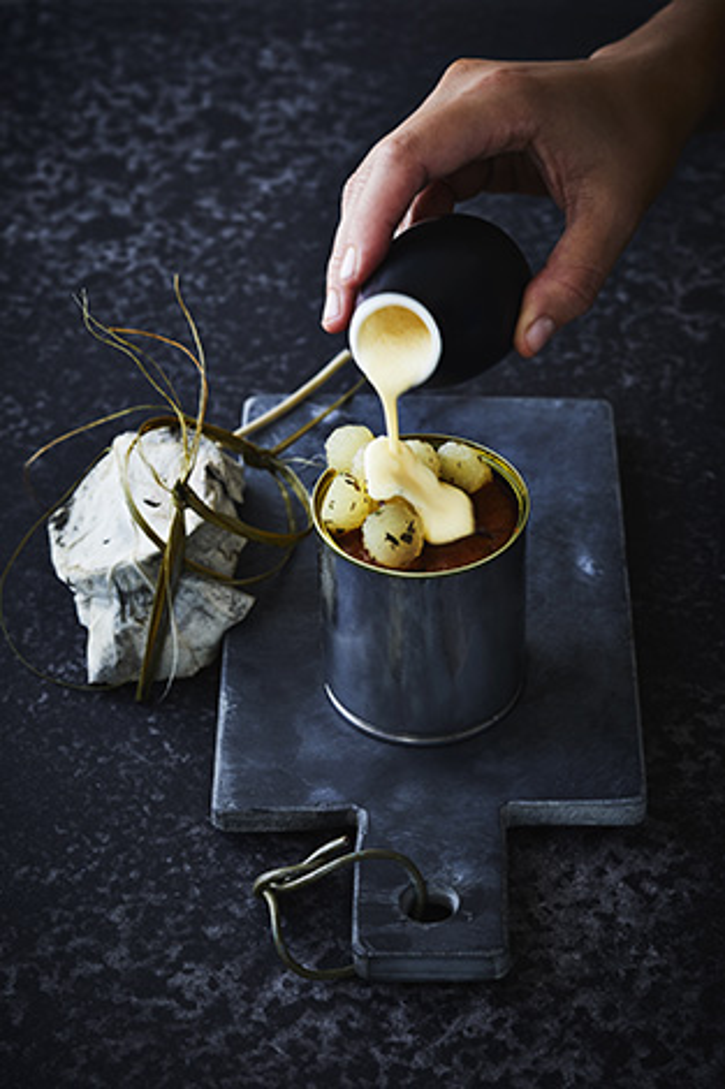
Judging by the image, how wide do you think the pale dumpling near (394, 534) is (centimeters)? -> ~2.6 centimeters
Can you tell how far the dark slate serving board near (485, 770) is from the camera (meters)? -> ~0.954 meters
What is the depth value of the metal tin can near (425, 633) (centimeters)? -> ~93.3 centimeters
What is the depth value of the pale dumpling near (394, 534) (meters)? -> ~0.923 meters
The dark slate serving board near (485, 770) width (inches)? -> ~6.8 inches
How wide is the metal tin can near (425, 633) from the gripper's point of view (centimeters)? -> ~9.2 centimeters
